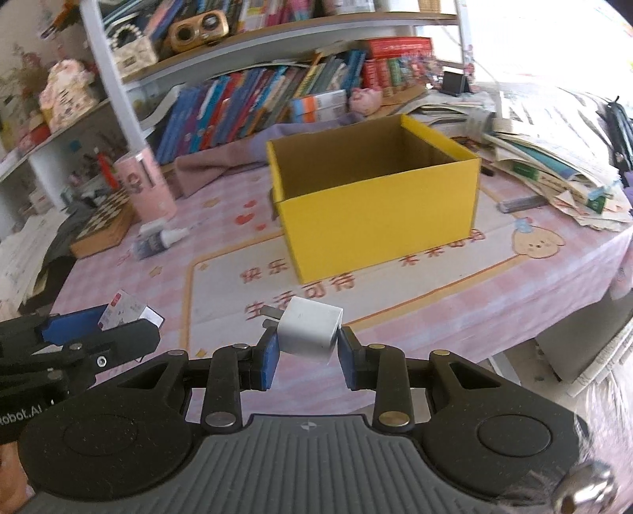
**Question:** the camera and pixel (369, 268) less than 240 mm apart? (yes/no)
**Answer:** no

**Question:** How much distance separates the camera from pixel (269, 360)? Report lengths in millimetres. No need to be exact.
**Answer:** 100 mm

**Question:** which is nearer, pixel (251, 144) or pixel (463, 261)
**Answer:** pixel (463, 261)

**Question:** Q: distance between pixel (136, 118) and pixel (359, 221)? Report lengths in millimetres. No need to be exact.
**Answer:** 721 mm

**Question:** Let me know the depth of pixel (459, 335). Report lengths in millimetres. No need to be exact.
**Answer:** 301 mm

**Question:** How far from the camera would you say pixel (359, 221) is? Report lengths in millimetres. No need to be exact.
**Answer:** 313 mm

**Question:** distance camera pixel (136, 118)
Report lengths in millimetres. No need to be exact.
**Answer:** 650 mm

